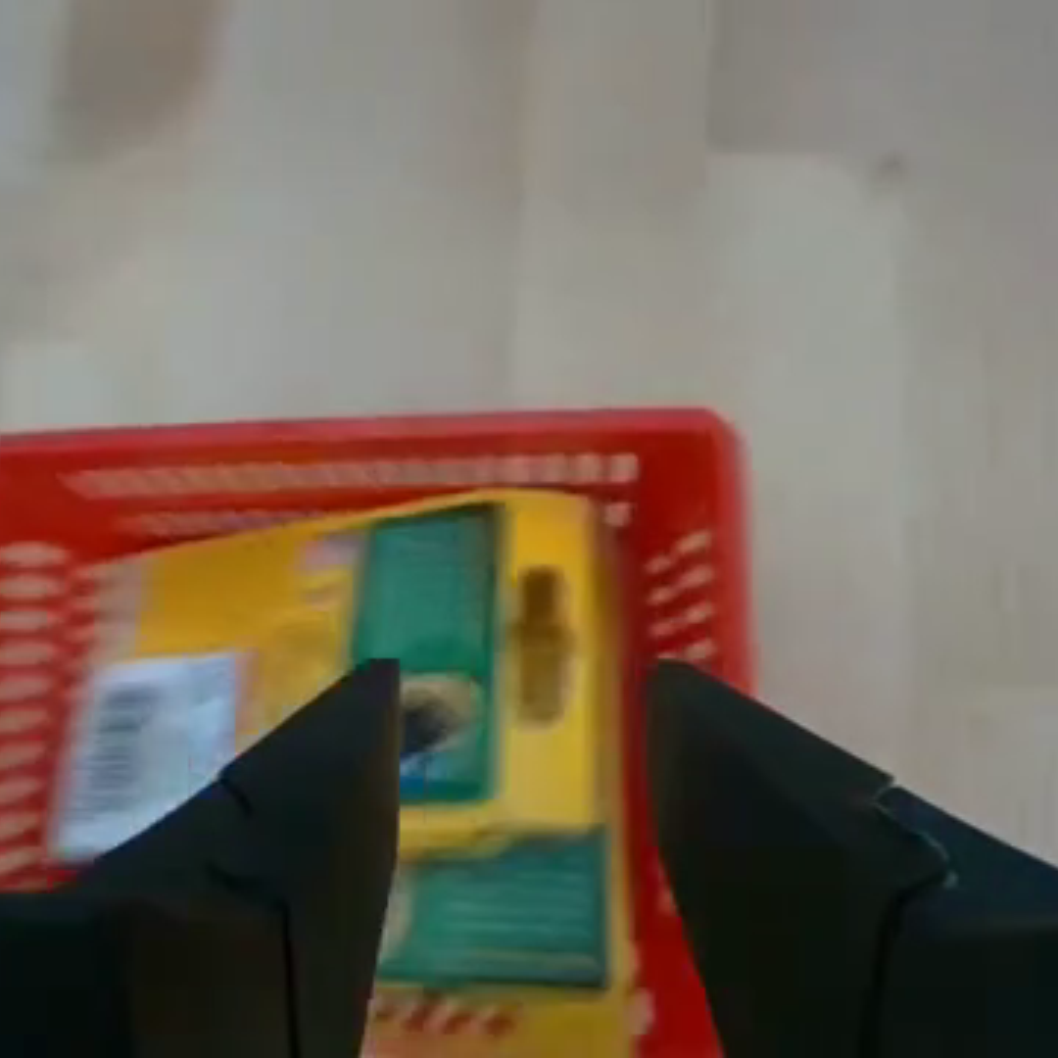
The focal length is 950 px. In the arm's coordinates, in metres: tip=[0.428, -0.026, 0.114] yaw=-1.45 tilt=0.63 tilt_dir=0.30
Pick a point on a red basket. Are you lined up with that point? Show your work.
Red basket: pixel (80, 498)
Spot straight below the gripper: (537, 739)
Offset right in the picture ≈ -0.095 m
Offset up in the picture ≈ 0.052 m
Picture right, in the arm's axes = (cos(yaw), sin(yaw)) = (cos(-1.45), sin(-1.45)) = (0.121, -0.993)
Picture up, in the arm's axes = (-sin(yaw), cos(yaw)) = (0.993, 0.121)
Move = offset right * picture right + offset up * picture up = -0.095 * (0.121, -0.993) + 0.052 * (0.993, 0.121) = (0.040, 0.101) m
Target = tip + move = (0.428, -0.026) + (0.040, 0.101) = (0.468, 0.075) m
Length of the move = sqrt(0.040^2 + 0.101^2) = 0.109 m
Lined up (within 0.02 m)? 0.109 >= 0.02, so no
